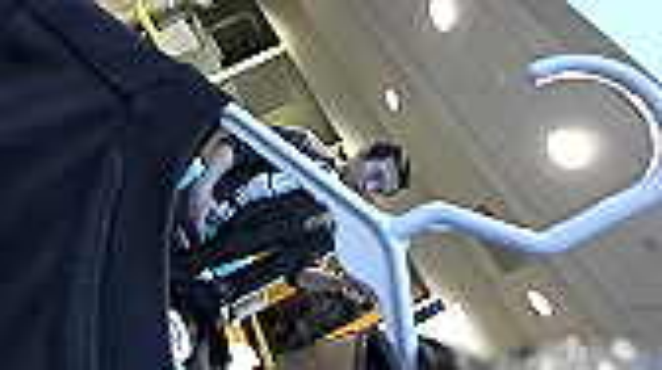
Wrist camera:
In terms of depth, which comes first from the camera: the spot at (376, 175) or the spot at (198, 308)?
the spot at (198, 308)
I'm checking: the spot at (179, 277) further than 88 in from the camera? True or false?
false
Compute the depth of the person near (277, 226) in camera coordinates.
40.7 in
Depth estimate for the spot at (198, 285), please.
40.6 in
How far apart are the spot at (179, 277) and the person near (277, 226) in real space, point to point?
12.2 in
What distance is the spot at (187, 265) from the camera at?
39.6 in
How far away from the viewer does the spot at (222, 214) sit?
39.6 in
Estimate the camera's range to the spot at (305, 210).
40.8 in
